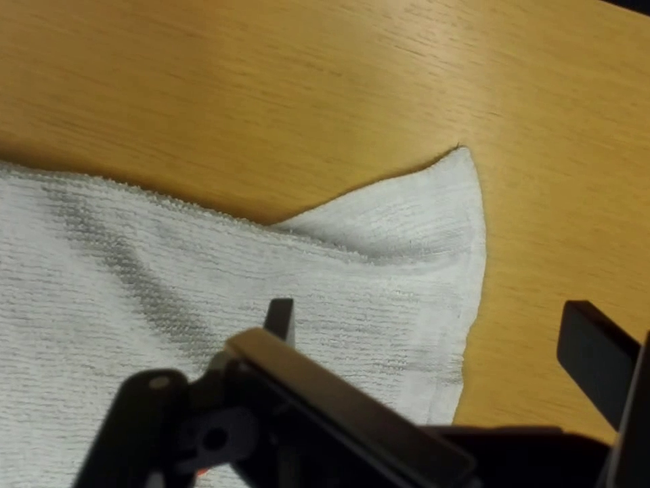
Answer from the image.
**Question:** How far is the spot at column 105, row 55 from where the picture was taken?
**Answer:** Approximately 28.2 centimeters

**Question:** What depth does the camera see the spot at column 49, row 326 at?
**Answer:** Approximately 32.6 centimeters

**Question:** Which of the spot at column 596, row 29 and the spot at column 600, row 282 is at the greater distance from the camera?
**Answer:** The spot at column 600, row 282

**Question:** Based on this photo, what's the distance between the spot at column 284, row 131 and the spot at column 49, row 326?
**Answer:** Approximately 19.8 centimeters

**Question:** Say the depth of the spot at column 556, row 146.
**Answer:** Approximately 31.1 centimeters

